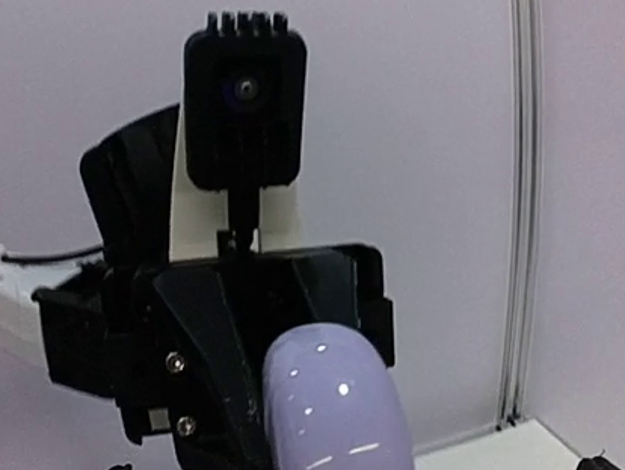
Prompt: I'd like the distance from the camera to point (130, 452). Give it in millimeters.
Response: Estimated at 677 mm.

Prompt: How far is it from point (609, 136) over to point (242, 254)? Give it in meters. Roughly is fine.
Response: Close to 0.55 m.

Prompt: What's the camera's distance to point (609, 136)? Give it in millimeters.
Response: That's 550 mm.

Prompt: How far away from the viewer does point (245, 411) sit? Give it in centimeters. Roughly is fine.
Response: The depth is 10 cm.

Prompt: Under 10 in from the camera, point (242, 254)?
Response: Yes

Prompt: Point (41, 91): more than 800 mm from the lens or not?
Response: No

